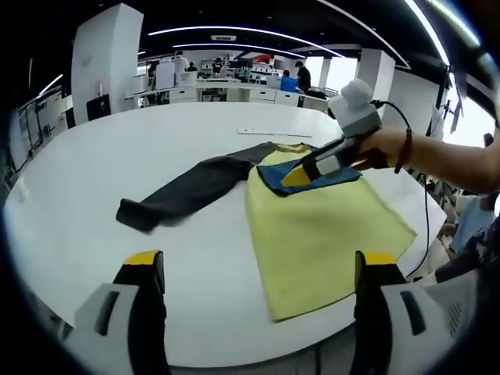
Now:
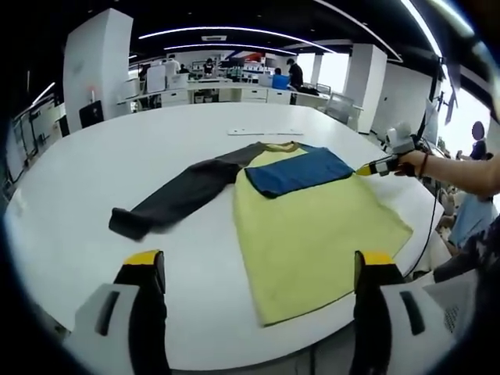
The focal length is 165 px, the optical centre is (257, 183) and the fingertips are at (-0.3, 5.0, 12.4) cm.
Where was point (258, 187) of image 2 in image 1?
[269, 185]
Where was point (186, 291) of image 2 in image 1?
[195, 284]
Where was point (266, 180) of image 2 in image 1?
[277, 178]
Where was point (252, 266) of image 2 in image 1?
[264, 262]
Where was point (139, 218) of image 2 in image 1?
[149, 209]
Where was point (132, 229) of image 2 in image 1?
[141, 221]
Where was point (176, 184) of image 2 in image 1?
[187, 179]
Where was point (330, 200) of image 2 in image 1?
[339, 201]
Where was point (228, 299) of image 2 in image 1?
[239, 294]
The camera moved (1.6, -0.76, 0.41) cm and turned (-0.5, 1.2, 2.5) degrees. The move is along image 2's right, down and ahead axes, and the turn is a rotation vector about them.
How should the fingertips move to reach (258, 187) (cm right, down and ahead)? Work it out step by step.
Same point in image 1: (269, 185)
Lens distortion: small
Corrected for the turn = (269, 185) rotated by (0.5, -1.2, -2.5) degrees = (266, 183)
Disparity in x = 266 - 258 = 8 px, too small to triangulate
Depth: about 31.7 cm
Right of the camera = (x - centre x) * depth / focal length = (258 - 257) * 31.7 / 165 = 0.2 cm
Down from the camera = (y - centre y) * depth / focal length = (187 - 183) * 31.7 / 165 = 0.8 cm
Offset = (right, down, depth) - fingertips = (0.2, 0.8, 31.7) - (-0.3, 5.0, 12.4) = (0.5, -4.2, 19.3) cm
Would the fingertips close on that exact spot? no
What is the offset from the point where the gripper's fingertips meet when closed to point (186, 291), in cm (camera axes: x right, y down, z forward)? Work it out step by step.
Same point in image 1: (195, 284)
Lens distortion: too large to triangulate
Depth: about 15.7 cm
Right of the camera: about -8.7 cm
Down from the camera: about 13.2 cm
Offset = (right, down, depth) - fingertips = (-8.7, 13.2, 15.7) - (-0.3, 5.0, 12.4) = (-8.4, 8.2, 3.3) cm
Would the fingertips close on that exact spot? no
